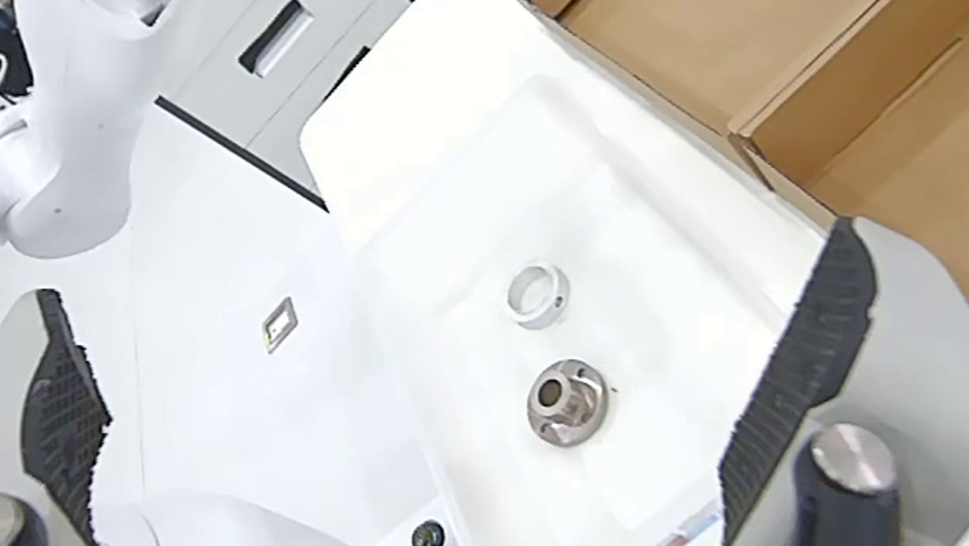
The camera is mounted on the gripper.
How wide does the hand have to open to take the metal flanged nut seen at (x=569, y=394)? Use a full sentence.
Width-wise, the metal flanged nut seen at (x=569, y=394) comes in at 1.9 inches.

